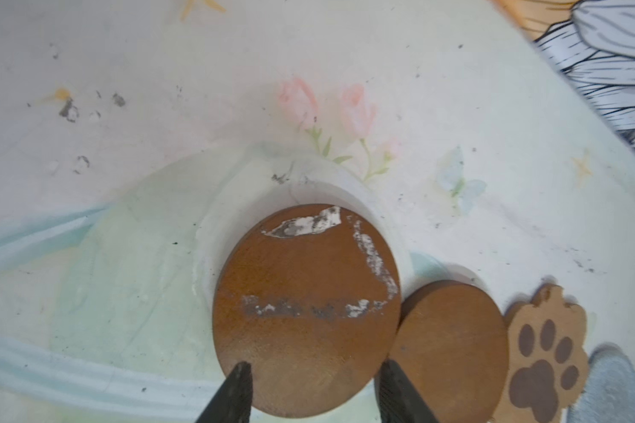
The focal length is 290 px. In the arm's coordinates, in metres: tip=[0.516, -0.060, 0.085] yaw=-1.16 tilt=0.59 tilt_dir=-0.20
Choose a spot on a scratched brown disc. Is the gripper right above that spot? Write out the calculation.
Scratched brown disc: at (306, 297)
Where the gripper would land: (273, 323)
Gap right in the picture: about 0.018 m
Gap up in the picture: about 0.012 m
Picture right, in the arm's axes = (cos(yaw), sin(yaw)) = (cos(-1.16), sin(-1.16)) = (0.399, -0.917)
Picture up, in the arm's axes = (-sin(yaw), cos(yaw)) = (0.917, 0.399)
Move = gap right * picture right + gap up * picture up = 0.018 * (0.399, -0.917) + 0.012 * (0.917, 0.399) = (0.018, -0.012) m
Goal = tip + move = (0.516, -0.060) + (0.018, -0.012) = (0.534, -0.072) m
Length of the move = sqrt(0.018^2 + (-0.012)^2) = 0.022 m
Lined up (within 0.02 m)? 0.022 >= 0.02, so no
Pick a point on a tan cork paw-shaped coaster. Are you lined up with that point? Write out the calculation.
Tan cork paw-shaped coaster: at (547, 372)
Where the gripper would land: (273, 323)
Gap right in the picture: about 0.235 m
Gap up in the picture: about -0.070 m
Picture right, in the arm's axes = (cos(yaw), sin(yaw)) = (cos(-1.16), sin(-1.16)) = (0.399, -0.917)
Picture up, in the arm's axes = (-sin(yaw), cos(yaw)) = (0.917, 0.399)
Move = gap right * picture right + gap up * picture up = 0.235 * (0.399, -0.917) + (-0.070) * (0.917, 0.399) = (0.030, -0.243) m
Goal = tip + move = (0.516, -0.060) + (0.030, -0.243) = (0.546, -0.303) m
Length of the move = sqrt(0.030^2 + (-0.243)^2) = 0.245 m
Lined up (within 0.02 m)? 0.245 >= 0.02, so no
